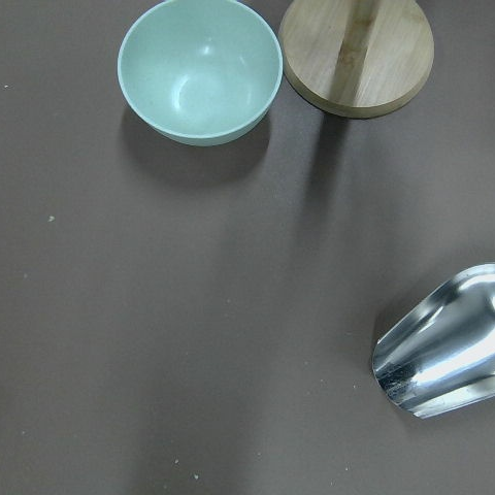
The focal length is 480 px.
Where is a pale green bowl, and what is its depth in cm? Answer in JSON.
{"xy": [200, 61], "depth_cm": 43.8}
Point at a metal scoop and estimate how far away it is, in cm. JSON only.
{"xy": [485, 335], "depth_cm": 38.2}
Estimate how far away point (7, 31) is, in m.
0.453
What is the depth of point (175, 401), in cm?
38.3
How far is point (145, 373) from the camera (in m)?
0.387
